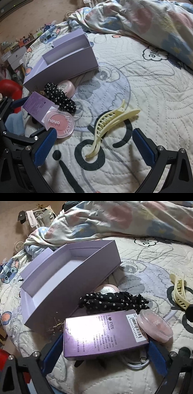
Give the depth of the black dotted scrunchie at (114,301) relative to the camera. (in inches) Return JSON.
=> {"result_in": 5.0}
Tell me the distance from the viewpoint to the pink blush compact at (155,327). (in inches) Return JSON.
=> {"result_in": 3.4}
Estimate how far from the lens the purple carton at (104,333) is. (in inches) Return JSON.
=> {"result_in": 4.0}
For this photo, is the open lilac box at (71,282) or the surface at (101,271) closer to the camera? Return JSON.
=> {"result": "open lilac box at (71,282)"}
